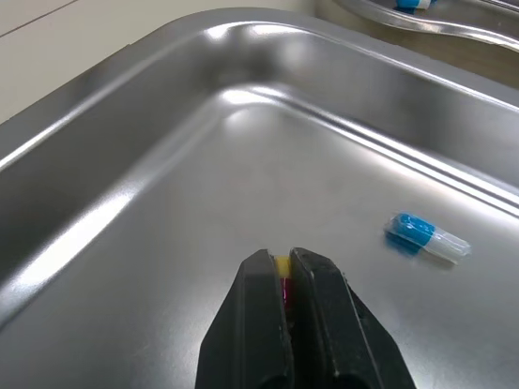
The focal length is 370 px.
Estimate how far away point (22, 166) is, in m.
0.091
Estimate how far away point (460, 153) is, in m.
0.132
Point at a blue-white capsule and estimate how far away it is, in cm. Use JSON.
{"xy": [404, 225], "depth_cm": 11.3}
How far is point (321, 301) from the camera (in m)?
0.070
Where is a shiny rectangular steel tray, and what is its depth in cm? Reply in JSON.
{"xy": [242, 131], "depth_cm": 14.0}
